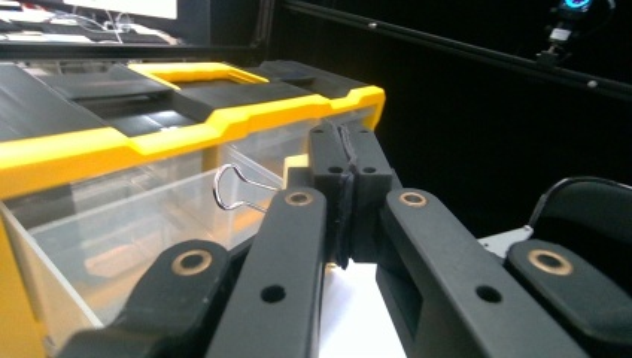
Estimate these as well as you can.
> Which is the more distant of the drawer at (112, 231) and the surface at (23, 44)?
surface at (23, 44)
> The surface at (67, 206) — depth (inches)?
6.3
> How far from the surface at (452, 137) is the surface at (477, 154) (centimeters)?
11.3
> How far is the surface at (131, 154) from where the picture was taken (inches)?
6.6
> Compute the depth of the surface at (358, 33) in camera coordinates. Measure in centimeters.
135.4
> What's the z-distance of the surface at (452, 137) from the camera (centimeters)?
127.2
